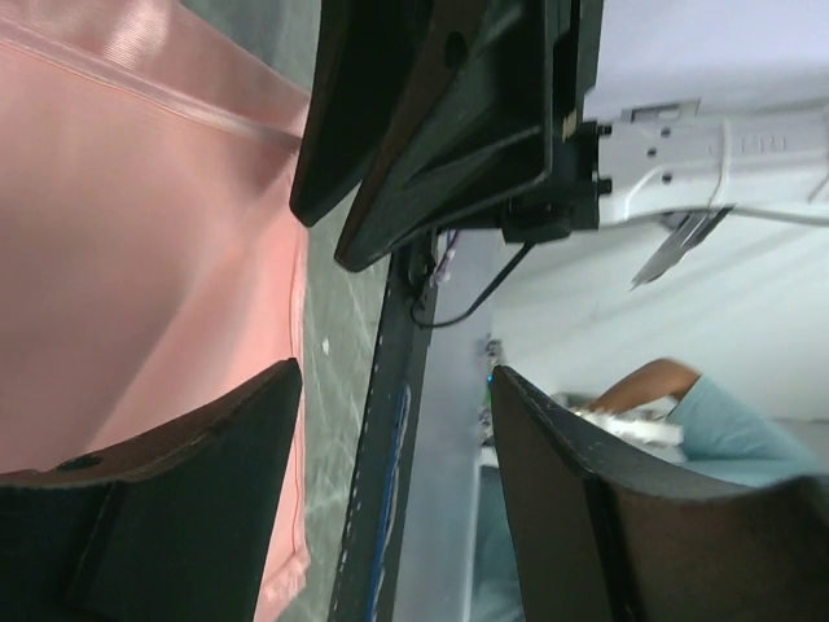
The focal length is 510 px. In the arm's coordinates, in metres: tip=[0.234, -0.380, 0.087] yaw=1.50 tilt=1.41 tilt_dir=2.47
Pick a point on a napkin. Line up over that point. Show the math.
Napkin: pixel (144, 259)
Spot straight below the gripper: (180, 368)
Gap right in the picture ≈ -0.019 m
Gap up in the picture ≈ 0.034 m
Picture right, in the arm's axes = (cos(yaw), sin(yaw)) = (cos(1.50), sin(1.50)) = (0.071, 0.997)
Picture up, in the arm's axes = (-sin(yaw), cos(yaw)) = (-0.997, 0.071)
Move = gap right × picture right + gap up × picture up = -0.019 × (0.071, 0.997) + 0.034 × (-0.997, 0.071) = (-0.035, -0.017) m
Goal = tip + move = (0.234, -0.380) + (-0.035, -0.017) = (0.199, -0.397) m
Length of the move = √((-0.035)² + (-0.017)²) = 0.039 m
Lined up before the move (within 0.02 m)? 0.039 ≥ 0.02, so no
